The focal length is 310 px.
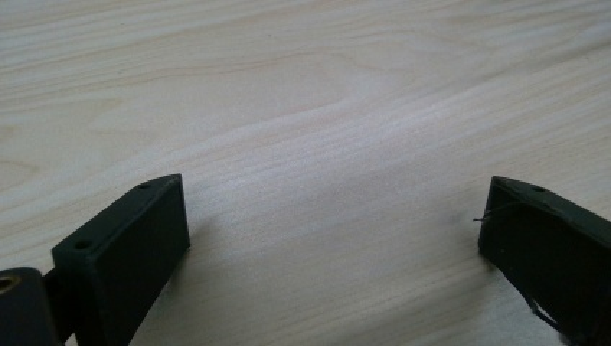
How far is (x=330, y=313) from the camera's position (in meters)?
0.095

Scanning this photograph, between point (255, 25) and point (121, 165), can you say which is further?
point (255, 25)

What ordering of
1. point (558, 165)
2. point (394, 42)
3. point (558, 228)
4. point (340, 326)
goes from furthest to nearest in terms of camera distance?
point (394, 42) → point (558, 165) → point (340, 326) → point (558, 228)

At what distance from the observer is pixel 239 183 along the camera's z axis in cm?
11.2

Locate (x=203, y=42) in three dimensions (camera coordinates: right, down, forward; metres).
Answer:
(-0.046, -0.060, 0.142)

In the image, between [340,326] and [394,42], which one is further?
[394,42]

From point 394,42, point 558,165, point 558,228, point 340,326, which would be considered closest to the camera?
point 558,228

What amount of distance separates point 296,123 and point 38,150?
99 mm

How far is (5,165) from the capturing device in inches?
4.54

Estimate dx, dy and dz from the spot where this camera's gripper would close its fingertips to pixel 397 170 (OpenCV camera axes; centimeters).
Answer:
(2.4, -0.8, 0.1)

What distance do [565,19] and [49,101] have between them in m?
0.234

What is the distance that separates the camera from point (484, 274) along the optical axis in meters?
0.099

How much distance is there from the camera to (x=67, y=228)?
0.348 feet

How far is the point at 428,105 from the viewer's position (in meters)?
0.126

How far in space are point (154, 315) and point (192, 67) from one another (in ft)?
0.323

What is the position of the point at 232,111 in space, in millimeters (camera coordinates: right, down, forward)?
(-29, -25, 126)

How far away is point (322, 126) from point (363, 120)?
0.055 ft

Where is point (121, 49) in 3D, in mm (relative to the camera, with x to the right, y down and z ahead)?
(-83, -56, 140)

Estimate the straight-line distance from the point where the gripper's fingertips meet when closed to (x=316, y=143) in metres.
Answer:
0.020

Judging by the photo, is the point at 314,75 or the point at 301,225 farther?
the point at 314,75

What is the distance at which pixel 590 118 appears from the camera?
123mm

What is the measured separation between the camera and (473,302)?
0.096 metres

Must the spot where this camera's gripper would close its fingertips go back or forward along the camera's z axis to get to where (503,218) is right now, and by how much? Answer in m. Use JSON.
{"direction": "back", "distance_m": 0.038}

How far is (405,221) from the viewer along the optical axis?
107 millimetres

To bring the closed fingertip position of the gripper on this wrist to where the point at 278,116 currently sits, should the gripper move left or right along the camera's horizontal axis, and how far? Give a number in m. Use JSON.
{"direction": "left", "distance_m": 0.020}

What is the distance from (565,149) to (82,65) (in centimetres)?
20.1

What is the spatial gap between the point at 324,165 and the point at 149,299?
0.227 ft
